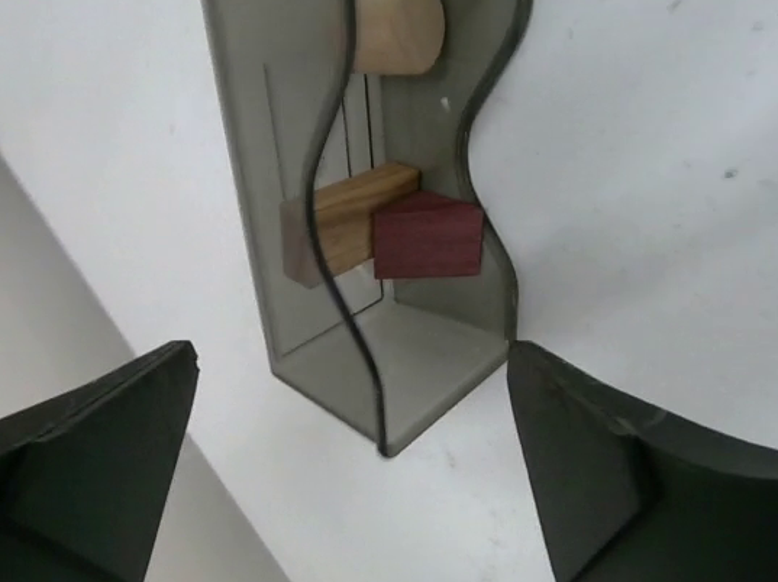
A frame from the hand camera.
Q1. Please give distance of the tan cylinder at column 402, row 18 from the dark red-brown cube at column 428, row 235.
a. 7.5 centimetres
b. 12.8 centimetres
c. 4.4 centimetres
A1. a

